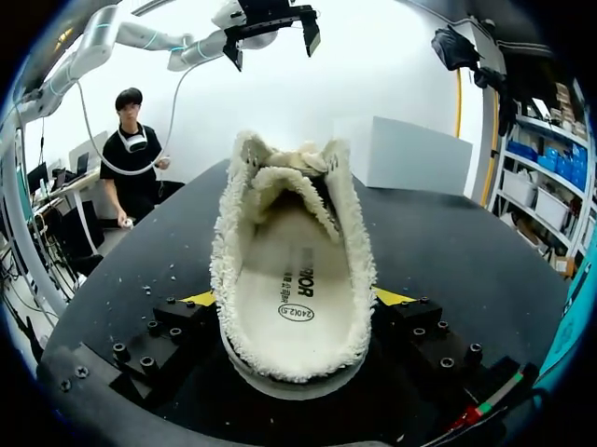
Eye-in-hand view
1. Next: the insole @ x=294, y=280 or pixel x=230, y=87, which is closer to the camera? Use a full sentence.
In the depth comparison of the insole @ x=294, y=280 and pixel x=230, y=87, the closer one is the insole @ x=294, y=280.
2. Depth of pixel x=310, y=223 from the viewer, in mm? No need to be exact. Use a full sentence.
The image puts pixel x=310, y=223 at a depth of 154 mm.
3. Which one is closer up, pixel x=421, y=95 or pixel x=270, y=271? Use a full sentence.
Of pixel x=270, y=271 and pixel x=421, y=95, the one nearer the lens is pixel x=270, y=271.
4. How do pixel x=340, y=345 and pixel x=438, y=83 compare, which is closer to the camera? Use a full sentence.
From the camera's viewpoint, the closer of pixel x=340, y=345 and pixel x=438, y=83 is pixel x=340, y=345.
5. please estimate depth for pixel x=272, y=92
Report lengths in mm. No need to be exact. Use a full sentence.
From where the picture was taken, pixel x=272, y=92 is about 1172 mm away.
